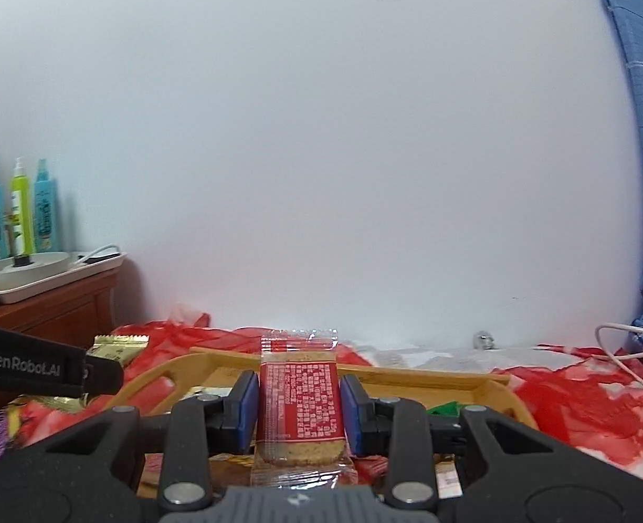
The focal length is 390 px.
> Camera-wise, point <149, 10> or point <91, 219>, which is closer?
Point <149, 10>.
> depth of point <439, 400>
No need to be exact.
37 centimeters.
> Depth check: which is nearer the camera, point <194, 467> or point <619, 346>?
Point <194, 467>.
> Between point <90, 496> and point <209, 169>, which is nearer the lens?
Point <90, 496>.
